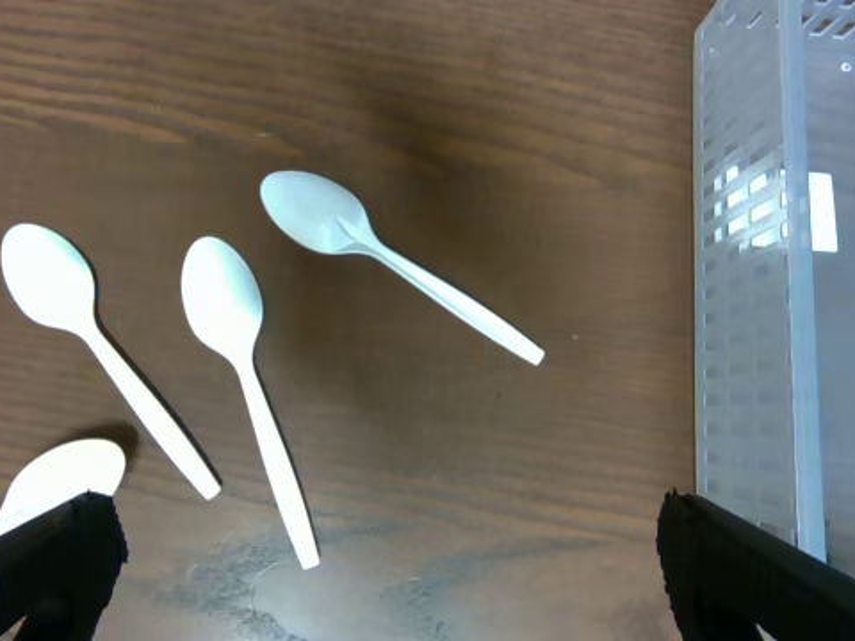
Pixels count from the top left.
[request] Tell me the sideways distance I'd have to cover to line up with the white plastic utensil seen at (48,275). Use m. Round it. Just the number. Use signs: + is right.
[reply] -0.17
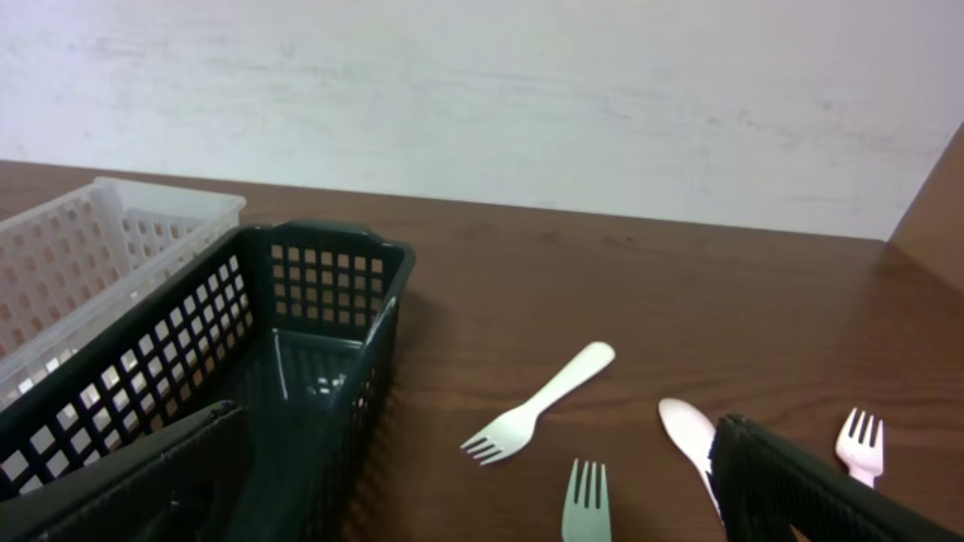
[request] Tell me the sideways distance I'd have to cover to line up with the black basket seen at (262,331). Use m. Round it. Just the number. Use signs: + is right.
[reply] -0.16
